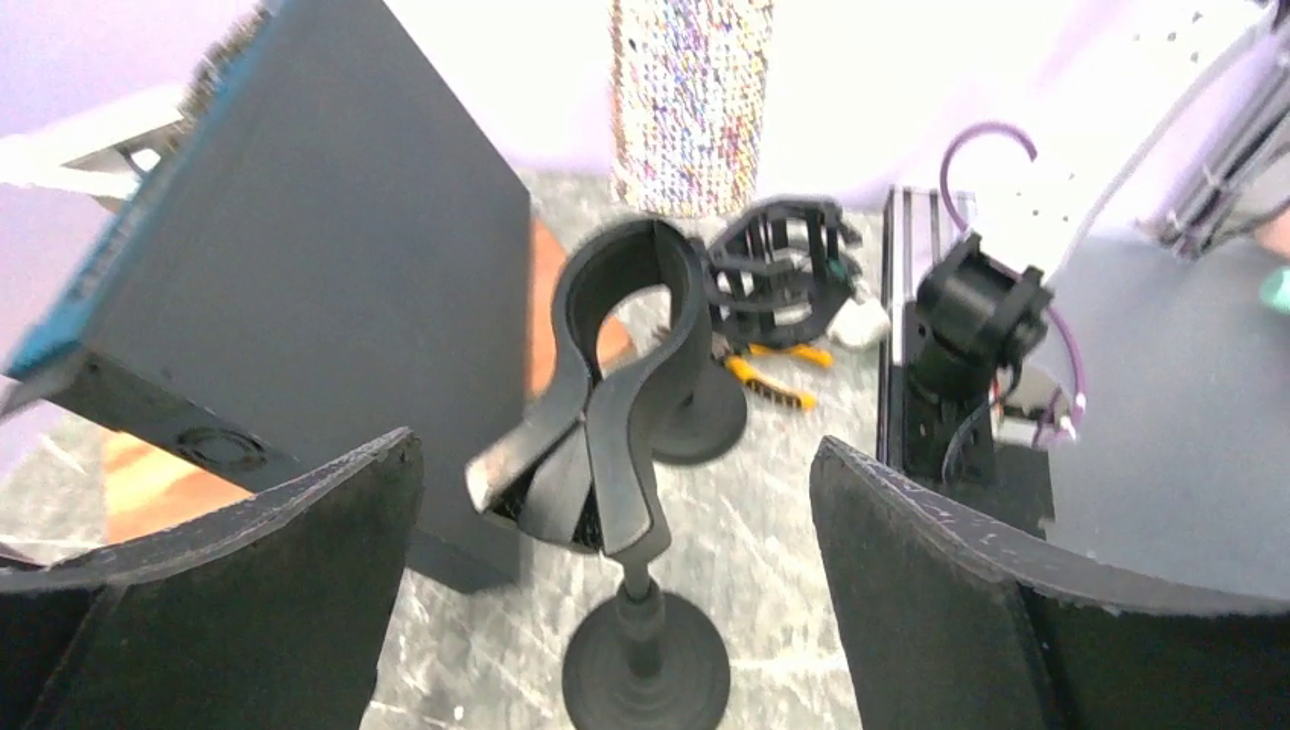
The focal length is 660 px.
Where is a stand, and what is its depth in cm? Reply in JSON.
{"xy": [647, 660], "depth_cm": 39.7}
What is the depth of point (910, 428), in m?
0.539
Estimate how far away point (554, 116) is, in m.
0.798
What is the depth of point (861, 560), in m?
0.115
